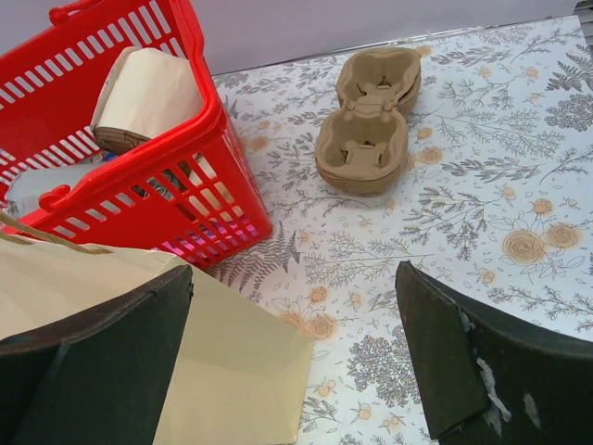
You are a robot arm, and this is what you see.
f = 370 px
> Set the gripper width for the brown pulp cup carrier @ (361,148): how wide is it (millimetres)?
Around 94 millimeters
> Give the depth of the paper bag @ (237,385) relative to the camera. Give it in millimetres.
Around 294 millimeters
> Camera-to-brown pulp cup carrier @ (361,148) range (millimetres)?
Around 478 millimeters
